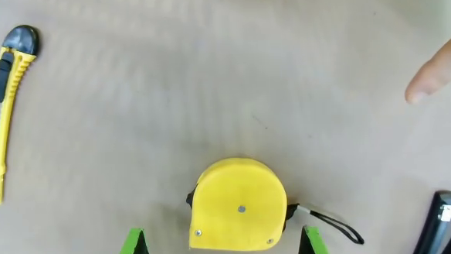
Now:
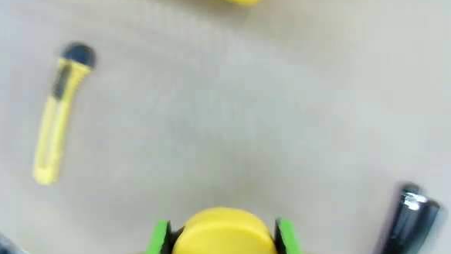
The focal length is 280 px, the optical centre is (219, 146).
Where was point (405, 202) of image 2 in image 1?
[439, 215]
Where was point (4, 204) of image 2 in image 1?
out of view
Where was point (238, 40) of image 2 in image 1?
[227, 7]
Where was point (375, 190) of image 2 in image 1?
[405, 201]
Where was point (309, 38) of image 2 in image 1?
[323, 4]
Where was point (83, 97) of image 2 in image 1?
[28, 94]
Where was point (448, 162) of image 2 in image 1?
out of view
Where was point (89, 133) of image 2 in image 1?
[38, 140]
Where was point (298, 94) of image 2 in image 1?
[312, 79]
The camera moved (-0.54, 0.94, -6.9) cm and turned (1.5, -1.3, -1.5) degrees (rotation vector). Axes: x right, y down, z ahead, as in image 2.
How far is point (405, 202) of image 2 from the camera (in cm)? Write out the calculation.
In image 1: (439, 215)
Lens distortion: too large to triangulate
Estimated depth ≈ 24.3 cm
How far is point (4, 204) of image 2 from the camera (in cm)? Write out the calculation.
In image 1: out of view, so can't triangulate
Estimated depth ≈ 26.6 cm
